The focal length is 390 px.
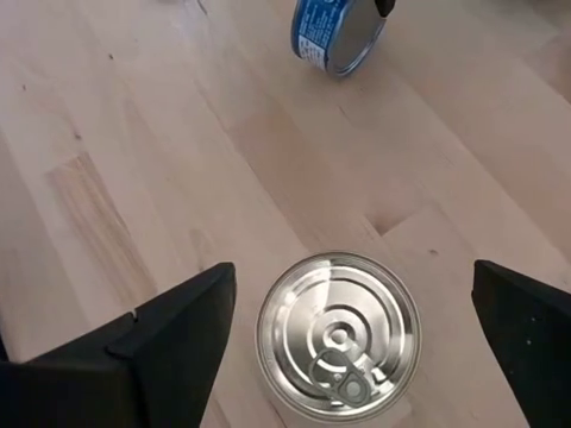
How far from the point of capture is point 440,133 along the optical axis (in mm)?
280

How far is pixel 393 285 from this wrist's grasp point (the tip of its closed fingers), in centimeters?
11.1

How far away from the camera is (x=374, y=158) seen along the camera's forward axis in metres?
0.278

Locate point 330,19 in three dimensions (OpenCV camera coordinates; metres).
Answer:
(0.029, -0.124, 0.244)

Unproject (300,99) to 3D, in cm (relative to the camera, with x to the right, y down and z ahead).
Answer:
(1.2, -9.0, 30.2)

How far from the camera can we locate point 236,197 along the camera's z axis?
0.909 feet

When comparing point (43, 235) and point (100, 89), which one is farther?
point (100, 89)

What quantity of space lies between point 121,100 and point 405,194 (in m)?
0.231

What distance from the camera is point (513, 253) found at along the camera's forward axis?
0.799 feet

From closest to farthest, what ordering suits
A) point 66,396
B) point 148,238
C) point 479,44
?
1. point 66,396
2. point 148,238
3. point 479,44

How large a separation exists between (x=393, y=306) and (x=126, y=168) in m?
0.213

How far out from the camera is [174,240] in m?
0.270

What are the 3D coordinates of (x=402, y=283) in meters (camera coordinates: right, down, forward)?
(0.076, 0.045, 0.243)

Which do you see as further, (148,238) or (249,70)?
(249,70)

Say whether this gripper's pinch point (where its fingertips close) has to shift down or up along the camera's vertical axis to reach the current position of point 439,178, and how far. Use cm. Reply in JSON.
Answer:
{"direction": "up", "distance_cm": 4.4}

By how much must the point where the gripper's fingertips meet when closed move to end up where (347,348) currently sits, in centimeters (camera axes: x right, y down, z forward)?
(1.2, 5.2, 9.2)

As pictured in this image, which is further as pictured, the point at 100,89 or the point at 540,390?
the point at 100,89

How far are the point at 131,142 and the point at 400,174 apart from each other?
7.95 inches

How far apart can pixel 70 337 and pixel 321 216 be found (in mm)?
177

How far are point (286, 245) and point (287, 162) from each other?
0.063 m

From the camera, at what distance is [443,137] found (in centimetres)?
27.9

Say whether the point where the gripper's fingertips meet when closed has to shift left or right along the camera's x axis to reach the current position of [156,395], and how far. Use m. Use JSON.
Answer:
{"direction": "left", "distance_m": 0.042}

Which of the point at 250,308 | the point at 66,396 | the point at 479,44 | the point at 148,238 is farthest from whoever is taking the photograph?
the point at 479,44

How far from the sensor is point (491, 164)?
268 mm

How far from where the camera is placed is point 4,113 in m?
0.321

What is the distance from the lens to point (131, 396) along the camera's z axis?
6.1cm

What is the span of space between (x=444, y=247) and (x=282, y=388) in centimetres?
13.8
